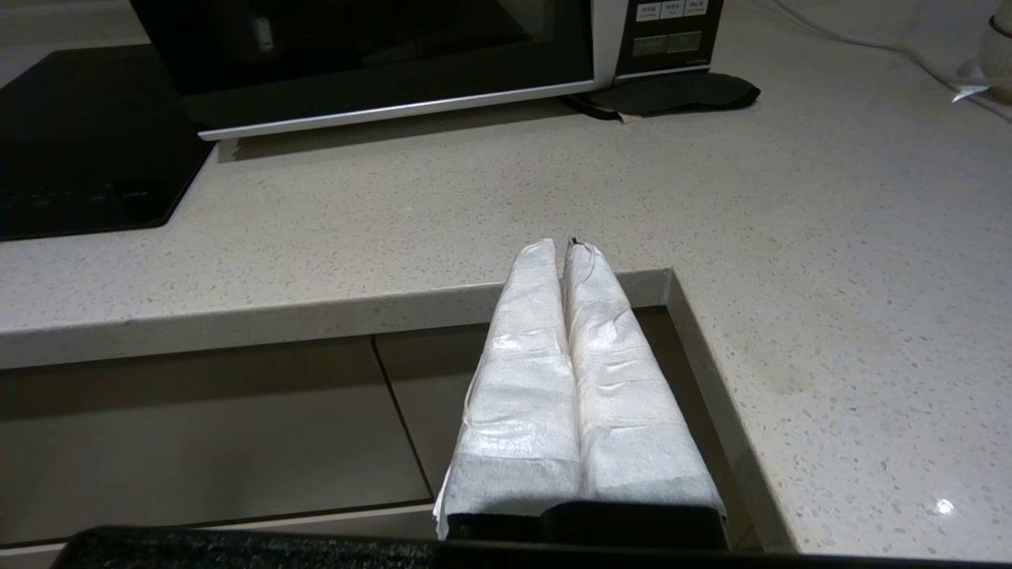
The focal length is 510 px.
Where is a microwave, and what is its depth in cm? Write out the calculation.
Position in the image: (282, 65)
Edge pixels: (167, 69), (704, 69)
Size in the image = 704 - 167 = 537 px
Actual size ~ 48.1 cm
Distance = focal length * actual size / size in the image = 510 * 48.1 / 537 = 45.7 cm
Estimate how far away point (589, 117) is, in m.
0.498
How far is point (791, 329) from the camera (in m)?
0.301
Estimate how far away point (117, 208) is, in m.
0.454
